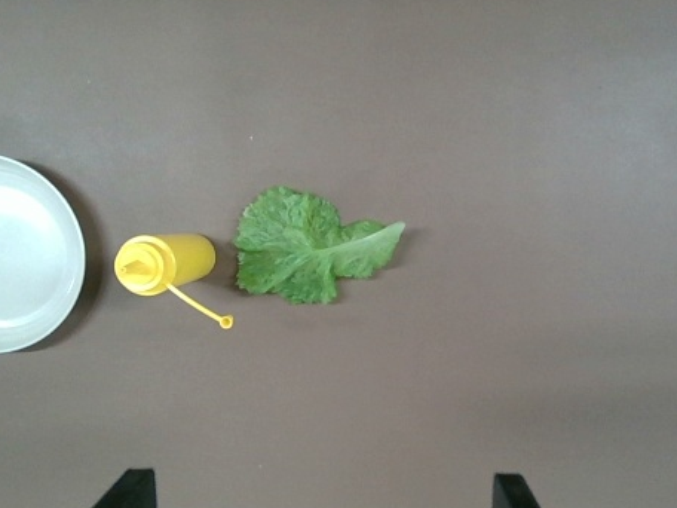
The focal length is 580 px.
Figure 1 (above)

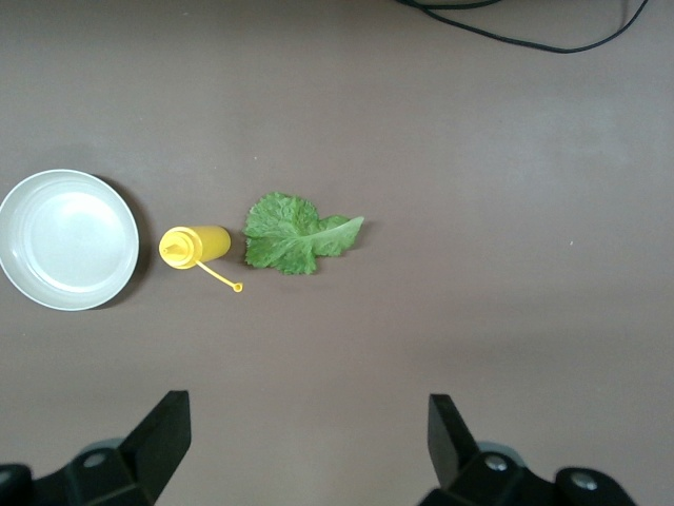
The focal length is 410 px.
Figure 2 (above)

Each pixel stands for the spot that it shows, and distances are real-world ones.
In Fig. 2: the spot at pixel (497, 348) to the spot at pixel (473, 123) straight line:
13.2 inches
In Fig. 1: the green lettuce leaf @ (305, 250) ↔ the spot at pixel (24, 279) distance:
11.4 inches
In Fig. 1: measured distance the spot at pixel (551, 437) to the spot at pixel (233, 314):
14.2 inches
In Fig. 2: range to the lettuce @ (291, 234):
22.5 inches
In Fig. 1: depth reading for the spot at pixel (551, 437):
23.4 inches
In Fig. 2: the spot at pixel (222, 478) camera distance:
24.8 inches
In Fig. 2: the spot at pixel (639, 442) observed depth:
24.9 inches
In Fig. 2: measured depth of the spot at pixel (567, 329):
24.1 inches
